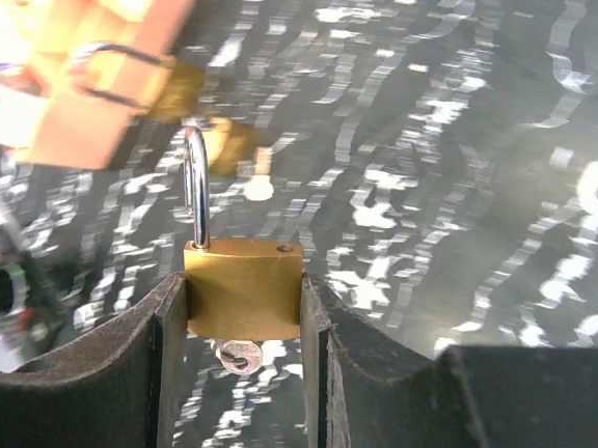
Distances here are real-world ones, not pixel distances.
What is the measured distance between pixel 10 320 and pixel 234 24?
1.597 feet

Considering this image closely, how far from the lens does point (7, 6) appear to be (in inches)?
20.62

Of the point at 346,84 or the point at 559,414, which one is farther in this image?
the point at 346,84

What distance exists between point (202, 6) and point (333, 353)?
0.40 meters

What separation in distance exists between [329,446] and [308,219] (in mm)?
271

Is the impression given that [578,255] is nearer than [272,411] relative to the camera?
Yes

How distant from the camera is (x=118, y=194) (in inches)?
18.24

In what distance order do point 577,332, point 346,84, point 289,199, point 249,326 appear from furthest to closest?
point 289,199 > point 346,84 > point 577,332 > point 249,326

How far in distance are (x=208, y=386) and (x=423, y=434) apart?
38.8cm

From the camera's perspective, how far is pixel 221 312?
142 millimetres

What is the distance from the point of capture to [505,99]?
10.76 inches

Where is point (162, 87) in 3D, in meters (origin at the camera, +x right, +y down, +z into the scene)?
(-0.113, -0.113, 0.367)

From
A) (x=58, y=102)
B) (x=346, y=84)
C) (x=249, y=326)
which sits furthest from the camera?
(x=58, y=102)

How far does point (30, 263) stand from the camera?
0.55 m

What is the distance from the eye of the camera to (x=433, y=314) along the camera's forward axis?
295 millimetres

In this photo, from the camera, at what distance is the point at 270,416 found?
36.1 centimetres

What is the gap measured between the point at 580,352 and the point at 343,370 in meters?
0.04

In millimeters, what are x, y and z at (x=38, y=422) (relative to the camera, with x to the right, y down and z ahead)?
(-28, 22, 47)

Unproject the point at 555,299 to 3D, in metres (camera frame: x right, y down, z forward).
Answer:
(0.143, 0.042, 0.259)

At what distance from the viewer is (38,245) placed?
1.800 ft

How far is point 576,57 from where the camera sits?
10.05 inches

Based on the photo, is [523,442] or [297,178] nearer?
[523,442]

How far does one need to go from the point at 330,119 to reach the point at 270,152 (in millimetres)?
57
